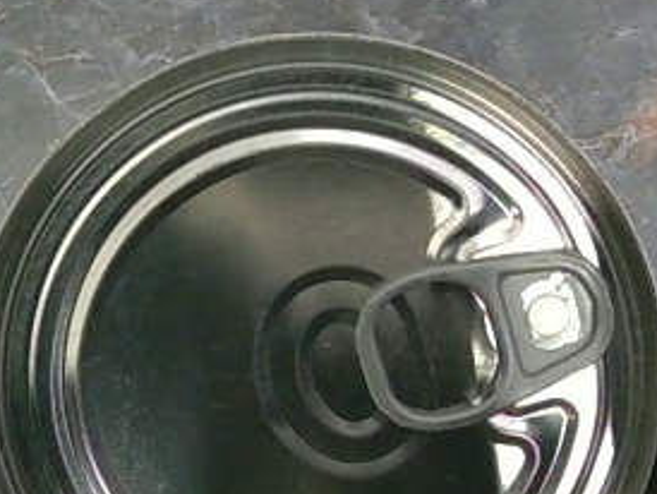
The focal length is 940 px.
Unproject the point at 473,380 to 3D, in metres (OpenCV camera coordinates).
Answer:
(0.017, 0.016, 0.112)

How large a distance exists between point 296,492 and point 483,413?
0.96 inches

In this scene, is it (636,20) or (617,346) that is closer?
(617,346)

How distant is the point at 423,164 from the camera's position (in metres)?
0.114

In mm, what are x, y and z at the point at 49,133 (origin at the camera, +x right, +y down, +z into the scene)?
(-65, -26, 218)

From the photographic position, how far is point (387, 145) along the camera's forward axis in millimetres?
114

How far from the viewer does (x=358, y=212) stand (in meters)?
0.114

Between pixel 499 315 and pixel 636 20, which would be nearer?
pixel 499 315

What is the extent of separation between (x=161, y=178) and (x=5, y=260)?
2.1 cm

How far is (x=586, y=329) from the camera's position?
111mm

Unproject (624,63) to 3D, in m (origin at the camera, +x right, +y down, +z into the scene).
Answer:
(0.070, -0.043, 0.222)

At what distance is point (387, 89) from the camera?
114mm

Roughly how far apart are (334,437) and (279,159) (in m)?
0.034

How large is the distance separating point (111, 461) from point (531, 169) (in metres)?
0.062

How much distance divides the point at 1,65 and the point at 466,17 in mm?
108

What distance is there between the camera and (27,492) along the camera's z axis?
110mm

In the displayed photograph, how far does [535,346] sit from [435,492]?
21 mm

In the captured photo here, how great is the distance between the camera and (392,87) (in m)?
0.114

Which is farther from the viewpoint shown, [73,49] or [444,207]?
[73,49]

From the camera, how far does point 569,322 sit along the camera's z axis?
0.364ft

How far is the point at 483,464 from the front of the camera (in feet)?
0.369
